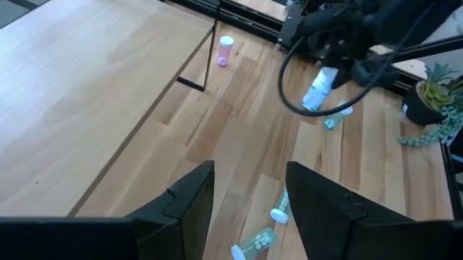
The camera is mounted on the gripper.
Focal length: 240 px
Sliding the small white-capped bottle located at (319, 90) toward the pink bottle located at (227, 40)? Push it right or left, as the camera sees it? Left.
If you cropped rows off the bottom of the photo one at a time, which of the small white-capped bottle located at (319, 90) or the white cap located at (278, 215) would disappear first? The white cap.
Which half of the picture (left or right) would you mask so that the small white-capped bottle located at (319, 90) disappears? Right.
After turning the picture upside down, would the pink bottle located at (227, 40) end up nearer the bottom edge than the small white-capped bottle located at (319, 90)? Yes.
